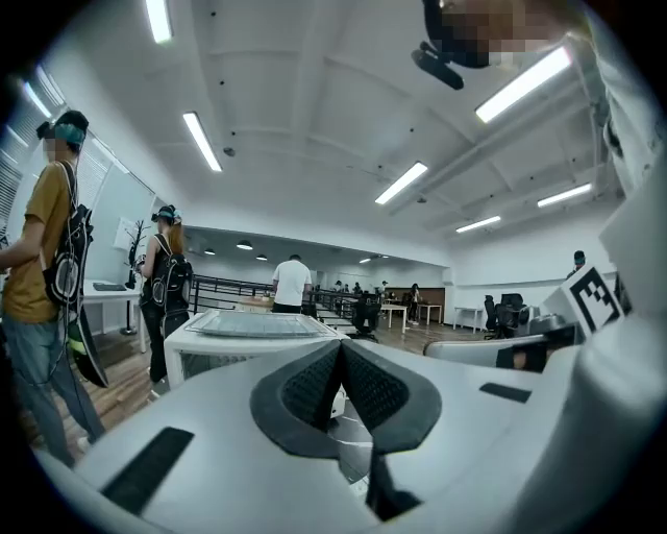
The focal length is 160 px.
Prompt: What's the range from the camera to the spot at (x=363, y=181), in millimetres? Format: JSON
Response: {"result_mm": 3235}

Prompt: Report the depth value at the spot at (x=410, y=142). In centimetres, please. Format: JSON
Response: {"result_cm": 222}

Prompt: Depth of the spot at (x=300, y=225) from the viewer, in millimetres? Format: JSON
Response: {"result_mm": 3554}

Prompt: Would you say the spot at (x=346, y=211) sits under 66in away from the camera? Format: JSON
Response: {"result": false}

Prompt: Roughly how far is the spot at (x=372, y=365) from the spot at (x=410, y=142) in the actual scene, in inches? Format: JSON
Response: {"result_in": 132}

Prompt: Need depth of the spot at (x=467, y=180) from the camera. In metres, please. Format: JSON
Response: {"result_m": 2.64}

